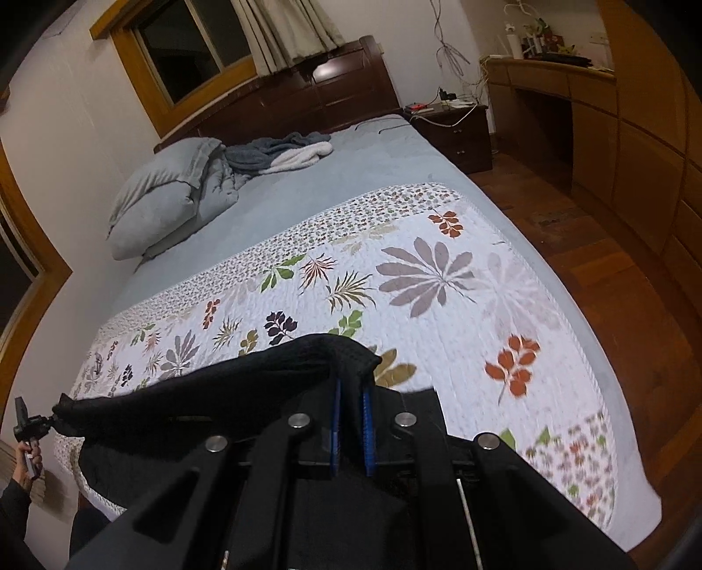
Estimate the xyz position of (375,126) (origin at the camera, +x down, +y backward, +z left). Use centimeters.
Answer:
(-95.4, -126.5, -14.2)

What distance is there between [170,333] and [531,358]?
2.796ft

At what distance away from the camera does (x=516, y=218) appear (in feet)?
3.72

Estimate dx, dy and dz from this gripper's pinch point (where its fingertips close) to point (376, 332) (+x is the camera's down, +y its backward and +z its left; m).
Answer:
(0.012, -0.253, -0.036)

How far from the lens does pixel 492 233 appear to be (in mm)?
430

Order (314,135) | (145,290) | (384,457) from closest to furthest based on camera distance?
(384,457)
(145,290)
(314,135)

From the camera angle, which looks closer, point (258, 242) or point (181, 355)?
point (181, 355)

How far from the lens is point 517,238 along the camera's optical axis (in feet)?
1.33

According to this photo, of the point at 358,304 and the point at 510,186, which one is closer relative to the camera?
the point at 358,304

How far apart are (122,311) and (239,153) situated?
1.04 metres

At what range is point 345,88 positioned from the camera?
1.33 m

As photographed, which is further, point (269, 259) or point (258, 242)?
point (258, 242)

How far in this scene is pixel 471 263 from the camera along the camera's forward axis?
1.316 ft

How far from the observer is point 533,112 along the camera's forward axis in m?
1.14

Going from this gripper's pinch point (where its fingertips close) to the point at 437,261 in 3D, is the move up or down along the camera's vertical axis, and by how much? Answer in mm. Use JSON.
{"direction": "up", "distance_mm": 98}

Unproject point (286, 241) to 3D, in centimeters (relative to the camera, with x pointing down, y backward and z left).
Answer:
(-15.3, -70.0, 17.0)

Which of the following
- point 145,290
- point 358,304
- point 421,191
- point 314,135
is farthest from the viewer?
point 314,135

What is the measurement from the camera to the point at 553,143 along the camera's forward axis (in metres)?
1.25

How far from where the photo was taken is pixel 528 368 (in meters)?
0.26

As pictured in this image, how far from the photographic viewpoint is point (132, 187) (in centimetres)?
96.7

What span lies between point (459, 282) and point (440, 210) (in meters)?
0.22

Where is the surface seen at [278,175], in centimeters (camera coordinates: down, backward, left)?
(-59.8, -117.7, 34.6)

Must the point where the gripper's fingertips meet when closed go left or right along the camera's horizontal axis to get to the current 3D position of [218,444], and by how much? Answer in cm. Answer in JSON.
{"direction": "left", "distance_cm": 3.9}

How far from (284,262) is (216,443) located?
598 mm

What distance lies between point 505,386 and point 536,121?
190.3 centimetres

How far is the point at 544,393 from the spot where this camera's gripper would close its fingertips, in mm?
248

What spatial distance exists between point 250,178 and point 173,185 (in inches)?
18.11
